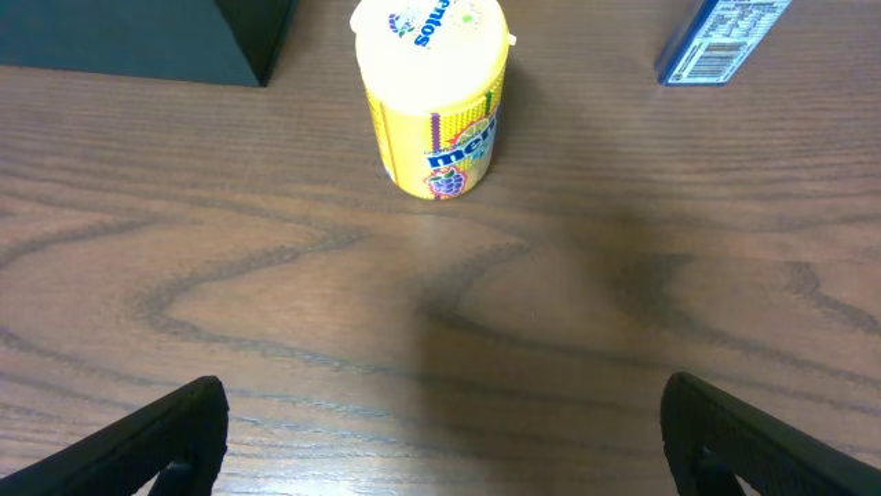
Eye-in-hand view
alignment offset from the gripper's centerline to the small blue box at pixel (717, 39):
139 mm right, 73 mm up
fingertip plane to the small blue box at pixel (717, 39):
173 mm
